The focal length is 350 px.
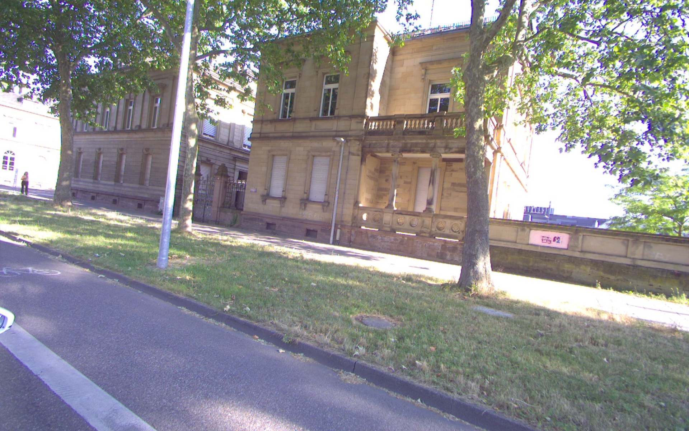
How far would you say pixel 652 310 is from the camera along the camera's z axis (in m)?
7.95

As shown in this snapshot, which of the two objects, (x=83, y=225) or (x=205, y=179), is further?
(x=205, y=179)

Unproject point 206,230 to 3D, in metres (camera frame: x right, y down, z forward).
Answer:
(-6.36, 0.21, 16.09)

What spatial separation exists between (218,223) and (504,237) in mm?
14939

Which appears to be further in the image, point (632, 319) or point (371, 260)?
point (371, 260)

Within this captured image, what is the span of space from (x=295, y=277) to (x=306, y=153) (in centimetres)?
1070

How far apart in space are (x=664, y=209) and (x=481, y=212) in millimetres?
13059

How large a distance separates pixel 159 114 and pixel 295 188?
44.2 feet

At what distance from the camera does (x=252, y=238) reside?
14.6 m

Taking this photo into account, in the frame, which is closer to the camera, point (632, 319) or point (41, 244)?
point (632, 319)

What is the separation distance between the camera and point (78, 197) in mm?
29360

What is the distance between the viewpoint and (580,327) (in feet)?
19.1

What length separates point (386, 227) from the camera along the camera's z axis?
14.6 meters

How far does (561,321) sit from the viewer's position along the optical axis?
5891 millimetres

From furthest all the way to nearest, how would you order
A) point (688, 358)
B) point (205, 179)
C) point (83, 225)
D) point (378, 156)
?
point (205, 179), point (378, 156), point (83, 225), point (688, 358)

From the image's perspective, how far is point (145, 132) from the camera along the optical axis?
24.2 meters

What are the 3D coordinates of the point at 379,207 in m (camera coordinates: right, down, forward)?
(1.58, -0.80, 17.00)

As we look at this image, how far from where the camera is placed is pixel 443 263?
42.3ft

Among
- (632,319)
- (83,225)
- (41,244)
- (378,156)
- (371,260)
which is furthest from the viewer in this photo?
(378,156)

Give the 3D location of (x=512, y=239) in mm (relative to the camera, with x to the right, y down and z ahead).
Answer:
(5806, 495, 12382)

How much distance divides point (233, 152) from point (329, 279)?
22.3 meters

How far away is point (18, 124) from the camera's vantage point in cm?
4880

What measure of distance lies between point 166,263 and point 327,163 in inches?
416
